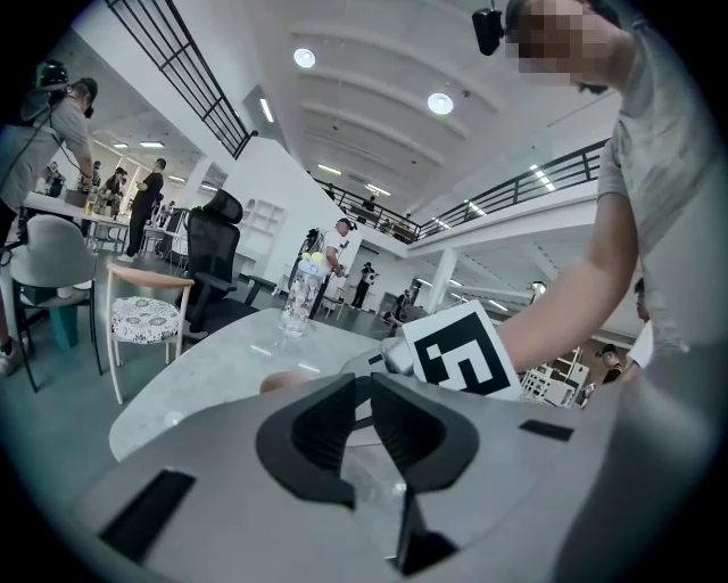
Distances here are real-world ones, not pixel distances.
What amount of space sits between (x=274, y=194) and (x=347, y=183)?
5296 millimetres

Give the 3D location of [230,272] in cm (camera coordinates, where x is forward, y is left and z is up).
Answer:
(112.9, 101.5, 13.4)

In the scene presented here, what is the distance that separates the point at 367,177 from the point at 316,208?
505.7cm

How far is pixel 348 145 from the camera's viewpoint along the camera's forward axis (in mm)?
5537

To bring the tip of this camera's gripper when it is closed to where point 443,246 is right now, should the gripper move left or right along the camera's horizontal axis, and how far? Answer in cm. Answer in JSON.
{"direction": "right", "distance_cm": 182.0}

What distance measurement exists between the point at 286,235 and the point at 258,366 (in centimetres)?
394.6

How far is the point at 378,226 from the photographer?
5.732 m

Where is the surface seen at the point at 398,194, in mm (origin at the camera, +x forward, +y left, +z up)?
(7552, -1751, 4632)

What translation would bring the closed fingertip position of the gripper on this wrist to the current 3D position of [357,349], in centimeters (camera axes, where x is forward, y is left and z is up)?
(45.9, 2.4, -14.8)

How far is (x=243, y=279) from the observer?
3.649 meters

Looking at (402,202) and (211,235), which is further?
(402,202)

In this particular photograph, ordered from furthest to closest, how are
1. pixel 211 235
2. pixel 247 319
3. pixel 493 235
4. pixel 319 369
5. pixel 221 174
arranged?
pixel 221 174
pixel 493 235
pixel 211 235
pixel 247 319
pixel 319 369

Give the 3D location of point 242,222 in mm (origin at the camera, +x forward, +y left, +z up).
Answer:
(3327, 2737, 1551)

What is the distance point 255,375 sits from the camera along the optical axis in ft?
0.834

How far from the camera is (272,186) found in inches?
134.21

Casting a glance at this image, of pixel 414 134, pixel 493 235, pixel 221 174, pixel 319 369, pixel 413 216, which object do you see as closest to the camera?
pixel 319 369

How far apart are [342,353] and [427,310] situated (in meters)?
3.242

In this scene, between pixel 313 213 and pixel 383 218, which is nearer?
pixel 313 213

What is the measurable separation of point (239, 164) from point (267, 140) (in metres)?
0.957

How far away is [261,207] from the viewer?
339.0 cm

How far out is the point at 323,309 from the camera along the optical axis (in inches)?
157.53

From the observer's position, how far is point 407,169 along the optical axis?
583.7cm

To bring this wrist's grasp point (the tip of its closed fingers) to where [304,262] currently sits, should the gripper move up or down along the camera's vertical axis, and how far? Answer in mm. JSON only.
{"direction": "up", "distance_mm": 125}

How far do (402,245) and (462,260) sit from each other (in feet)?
7.081

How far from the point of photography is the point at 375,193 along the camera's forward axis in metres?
7.807

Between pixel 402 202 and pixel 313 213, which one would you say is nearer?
pixel 313 213

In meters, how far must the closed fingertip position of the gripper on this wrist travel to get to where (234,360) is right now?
0.295
